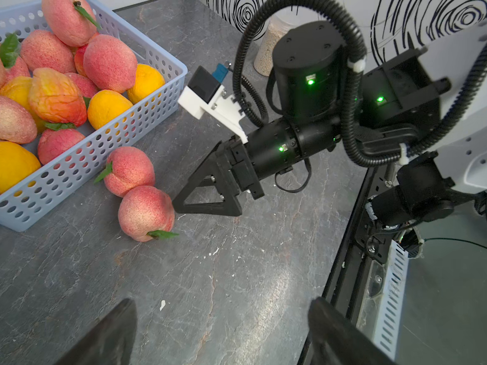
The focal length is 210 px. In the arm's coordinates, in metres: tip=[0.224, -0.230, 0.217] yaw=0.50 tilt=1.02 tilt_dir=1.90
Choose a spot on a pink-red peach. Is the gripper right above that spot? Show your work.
Pink-red peach: pixel (146, 212)
Spot straight below the gripper: (178, 313)
Gap right in the picture ≈ -0.055 m
Gap up in the picture ≈ 0.099 m
Picture right, in the arm's axes = (cos(yaw), sin(yaw)) = (cos(0.50), sin(0.50)) = (0.878, 0.479)
Picture up, in the arm's axes = (-sin(yaw), cos(yaw)) = (-0.479, 0.878)
Move = gap right × picture right + gap up × picture up = -0.055 × (0.878, 0.479) + 0.099 × (-0.479, 0.878) = (-0.096, 0.061) m
New position = tip + move = (0.224, -0.230) + (-0.096, 0.061) = (0.128, -0.169) m
Length of the move = √((-0.096)² + 0.061²) = 0.114 m
Lined up (within 0.02 m)? 0.114 ≥ 0.02, so no
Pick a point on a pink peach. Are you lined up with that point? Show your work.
Pink peach: pixel (44, 52)
Spot straight below the gripper: (178, 313)
Gap right in the picture ≈ -0.246 m
Gap up in the picture ≈ 0.330 m
Picture right, in the arm's axes = (cos(yaw), sin(yaw)) = (cos(0.50), sin(0.50)) = (0.878, 0.479)
Picture up, in the arm's axes = (-sin(yaw), cos(yaw)) = (-0.479, 0.878)
Move = gap right × picture right + gap up × picture up = -0.246 × (0.878, 0.479) + 0.330 × (-0.479, 0.878) = (-0.374, 0.172) m
New position = tip + move = (0.224, -0.230) + (-0.374, 0.172) = (-0.150, -0.058) m
Length of the move = √((-0.374)² + 0.172²) = 0.412 m
Lined up (within 0.02 m)? 0.412 ≥ 0.02, so no
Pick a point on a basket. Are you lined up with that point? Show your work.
Basket: pixel (17, 209)
Spot straight below the gripper: (178, 313)
Gap right in the picture ≈ -0.193 m
Gap up in the picture ≈ 0.094 m
Picture right, in the arm's axes = (cos(yaw), sin(yaw)) = (cos(0.50), sin(0.50)) = (0.878, 0.479)
Picture up, in the arm's axes = (-sin(yaw), cos(yaw)) = (-0.479, 0.878)
Move = gap right × picture right + gap up × picture up = -0.193 × (0.878, 0.479) + 0.094 × (-0.479, 0.878) = (-0.214, -0.010) m
New position = tip + move = (0.224, -0.230) + (-0.214, -0.010) = (0.010, -0.240) m
Length of the move = √((-0.214)² + (-0.010)²) = 0.214 m
Lined up (within 0.02 m)? 0.214 ≥ 0.02, so no
